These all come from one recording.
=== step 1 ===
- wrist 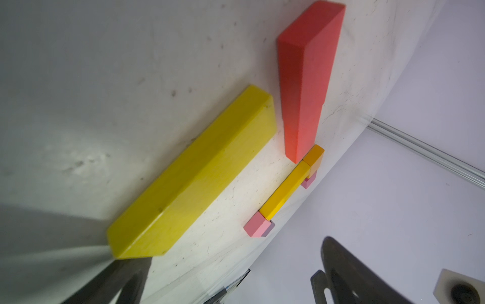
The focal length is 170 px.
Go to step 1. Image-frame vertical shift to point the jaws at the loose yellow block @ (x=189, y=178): up
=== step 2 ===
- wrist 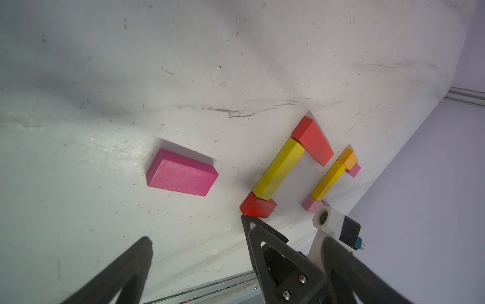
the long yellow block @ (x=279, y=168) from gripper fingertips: 14.9cm
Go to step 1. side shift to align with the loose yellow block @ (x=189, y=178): left by 2.0cm
